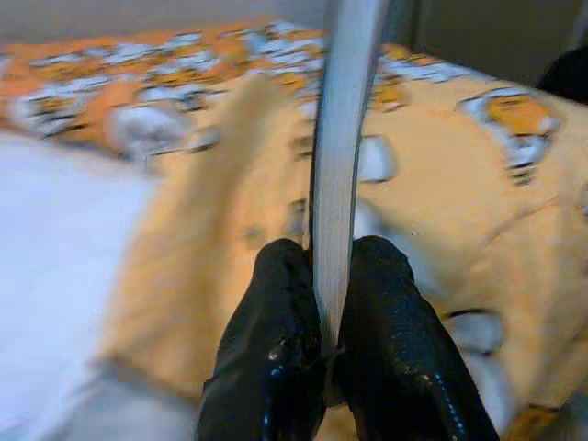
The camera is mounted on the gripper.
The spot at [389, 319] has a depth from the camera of 6.2cm.
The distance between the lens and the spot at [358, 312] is 6.7cm.
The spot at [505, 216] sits 40.9cm from the camera.
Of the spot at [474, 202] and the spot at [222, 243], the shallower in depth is the spot at [222, 243].
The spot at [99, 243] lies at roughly 38.3cm from the camera.
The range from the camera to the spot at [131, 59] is 92.6cm.
